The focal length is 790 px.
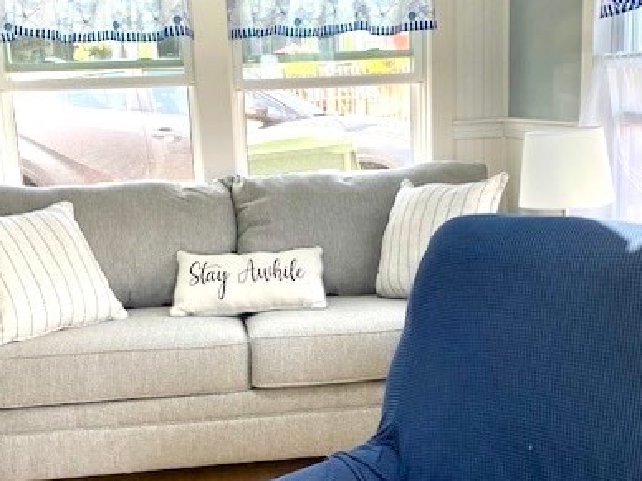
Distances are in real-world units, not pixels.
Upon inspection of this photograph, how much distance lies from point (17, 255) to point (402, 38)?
184 cm

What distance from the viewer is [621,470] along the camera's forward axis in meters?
1.28

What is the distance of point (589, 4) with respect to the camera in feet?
8.39

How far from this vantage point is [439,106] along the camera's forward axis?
3361 mm

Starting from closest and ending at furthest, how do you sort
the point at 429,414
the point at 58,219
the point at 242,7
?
the point at 429,414
the point at 58,219
the point at 242,7

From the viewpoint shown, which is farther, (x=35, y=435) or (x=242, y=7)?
(x=242, y=7)

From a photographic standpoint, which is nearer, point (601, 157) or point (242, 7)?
point (601, 157)

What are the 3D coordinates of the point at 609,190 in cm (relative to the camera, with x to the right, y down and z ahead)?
(75, -13, 207)

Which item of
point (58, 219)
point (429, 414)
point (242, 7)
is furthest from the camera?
point (242, 7)

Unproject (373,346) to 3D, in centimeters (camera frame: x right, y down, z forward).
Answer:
(15, 31, 234)

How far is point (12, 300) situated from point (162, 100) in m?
1.27

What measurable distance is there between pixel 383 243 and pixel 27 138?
5.28ft

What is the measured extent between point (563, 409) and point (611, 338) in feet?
0.49

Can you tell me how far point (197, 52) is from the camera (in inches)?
126

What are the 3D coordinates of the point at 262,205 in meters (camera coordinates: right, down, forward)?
(-0.21, -0.13, 2.86)

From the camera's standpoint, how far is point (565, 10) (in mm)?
2777

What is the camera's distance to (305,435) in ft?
7.85

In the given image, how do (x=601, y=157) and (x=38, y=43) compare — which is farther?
(x=38, y=43)

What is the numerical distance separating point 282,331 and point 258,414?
265 millimetres

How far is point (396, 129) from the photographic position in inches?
136

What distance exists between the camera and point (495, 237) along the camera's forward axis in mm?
1555

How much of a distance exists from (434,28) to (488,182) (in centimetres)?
89

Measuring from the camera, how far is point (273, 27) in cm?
319
